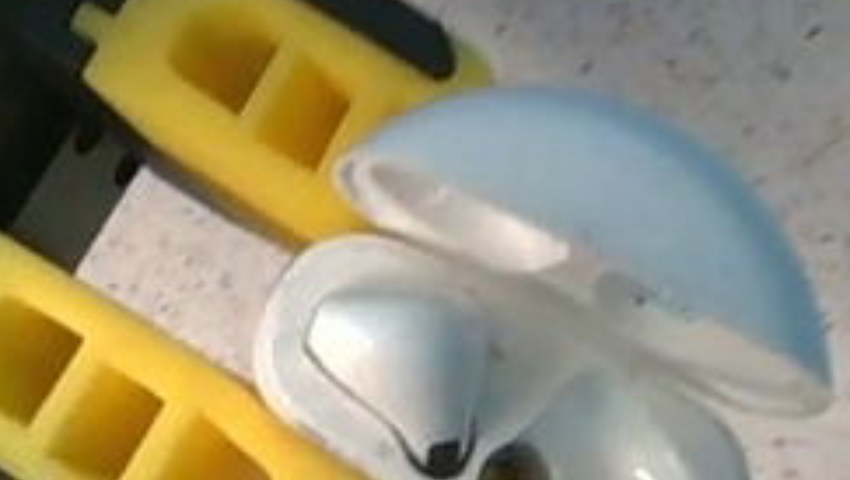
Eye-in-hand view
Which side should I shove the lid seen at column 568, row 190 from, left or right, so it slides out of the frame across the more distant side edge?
right

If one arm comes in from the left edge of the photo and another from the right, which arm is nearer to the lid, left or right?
right

